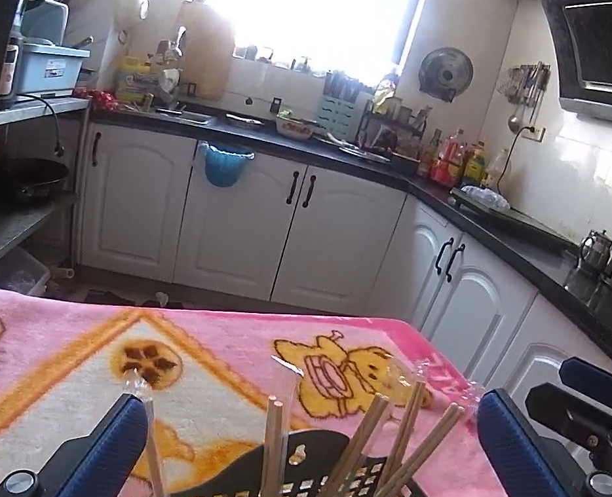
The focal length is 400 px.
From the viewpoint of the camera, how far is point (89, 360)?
417 millimetres

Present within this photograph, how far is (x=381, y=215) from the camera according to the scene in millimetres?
1577

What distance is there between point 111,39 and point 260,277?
1246mm

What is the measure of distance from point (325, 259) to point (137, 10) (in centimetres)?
137.0

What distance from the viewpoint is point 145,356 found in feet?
1.504

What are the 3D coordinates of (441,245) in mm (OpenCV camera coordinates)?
(440, -16, 1264)

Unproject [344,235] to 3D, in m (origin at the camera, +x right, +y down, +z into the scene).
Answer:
(0.153, -0.053, 1.587)

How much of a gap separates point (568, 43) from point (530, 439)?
1.721 m

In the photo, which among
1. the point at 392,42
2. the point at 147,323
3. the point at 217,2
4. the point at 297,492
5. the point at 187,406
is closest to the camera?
the point at 297,492

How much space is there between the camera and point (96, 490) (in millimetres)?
70

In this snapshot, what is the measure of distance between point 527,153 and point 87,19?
6.674 ft

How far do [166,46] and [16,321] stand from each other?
1.367 meters

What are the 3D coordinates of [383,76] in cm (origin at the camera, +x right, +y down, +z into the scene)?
(40.0, -90.3, 195.4)

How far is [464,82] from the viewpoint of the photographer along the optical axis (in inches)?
75.13

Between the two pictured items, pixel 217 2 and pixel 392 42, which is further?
pixel 392 42

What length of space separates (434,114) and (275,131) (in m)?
0.857

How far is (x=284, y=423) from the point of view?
19.4 centimetres

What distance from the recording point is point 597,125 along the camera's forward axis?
125.0 centimetres

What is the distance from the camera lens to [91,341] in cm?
44.9

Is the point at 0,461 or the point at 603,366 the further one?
the point at 603,366

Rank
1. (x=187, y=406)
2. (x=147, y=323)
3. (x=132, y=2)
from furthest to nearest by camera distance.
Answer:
(x=132, y=2)
(x=147, y=323)
(x=187, y=406)

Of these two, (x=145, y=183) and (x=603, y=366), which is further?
(x=145, y=183)

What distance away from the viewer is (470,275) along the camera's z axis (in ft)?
3.551
